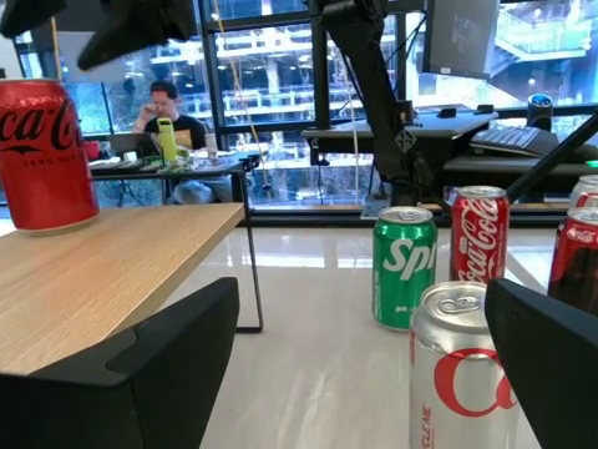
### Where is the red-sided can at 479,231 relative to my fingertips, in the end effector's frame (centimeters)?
17.9 right; 10.5 down; 33.6 forward

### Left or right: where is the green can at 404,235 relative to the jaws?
right

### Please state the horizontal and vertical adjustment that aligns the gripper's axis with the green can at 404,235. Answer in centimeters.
7.6 right; 8.2 down

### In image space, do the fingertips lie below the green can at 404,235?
Yes.

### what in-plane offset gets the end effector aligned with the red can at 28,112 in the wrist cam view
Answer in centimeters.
22.0 left; 3.5 up

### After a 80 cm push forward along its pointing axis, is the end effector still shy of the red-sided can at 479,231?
No.

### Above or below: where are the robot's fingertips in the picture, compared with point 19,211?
Below.

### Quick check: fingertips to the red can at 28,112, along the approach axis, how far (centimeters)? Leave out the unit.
20.7

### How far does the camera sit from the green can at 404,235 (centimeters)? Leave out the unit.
38.4

